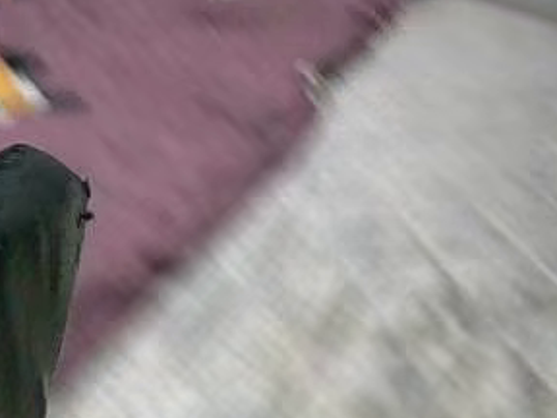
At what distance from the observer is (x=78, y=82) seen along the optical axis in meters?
0.831

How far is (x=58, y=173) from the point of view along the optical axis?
9.0 centimetres

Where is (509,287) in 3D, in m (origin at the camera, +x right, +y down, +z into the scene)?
(0.203, 0.068, 0.702)

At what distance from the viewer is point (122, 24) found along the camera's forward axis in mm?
957

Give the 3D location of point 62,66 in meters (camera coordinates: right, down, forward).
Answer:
(-0.234, -0.154, 0.853)

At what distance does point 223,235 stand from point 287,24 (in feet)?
1.397

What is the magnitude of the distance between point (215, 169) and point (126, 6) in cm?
37.1

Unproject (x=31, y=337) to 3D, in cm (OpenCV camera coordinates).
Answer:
(-2.5, 1.3, 8.3)

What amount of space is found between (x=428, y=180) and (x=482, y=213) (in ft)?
0.223

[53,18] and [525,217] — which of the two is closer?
[525,217]

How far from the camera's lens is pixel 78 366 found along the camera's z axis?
535mm

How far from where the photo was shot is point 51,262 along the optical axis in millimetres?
87

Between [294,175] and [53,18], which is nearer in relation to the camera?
[294,175]

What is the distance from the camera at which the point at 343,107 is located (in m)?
0.926

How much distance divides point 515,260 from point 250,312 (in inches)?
10.64

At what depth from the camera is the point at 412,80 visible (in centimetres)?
102.4

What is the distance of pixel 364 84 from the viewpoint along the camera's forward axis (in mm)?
991

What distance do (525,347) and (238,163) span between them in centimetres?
30.1

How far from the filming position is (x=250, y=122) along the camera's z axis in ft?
2.658

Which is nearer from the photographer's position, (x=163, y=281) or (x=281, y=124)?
(x=163, y=281)

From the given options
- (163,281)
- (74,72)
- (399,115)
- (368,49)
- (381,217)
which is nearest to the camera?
(163,281)

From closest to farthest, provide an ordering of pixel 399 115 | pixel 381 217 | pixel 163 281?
pixel 163 281, pixel 381 217, pixel 399 115

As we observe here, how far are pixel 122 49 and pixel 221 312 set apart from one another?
415mm
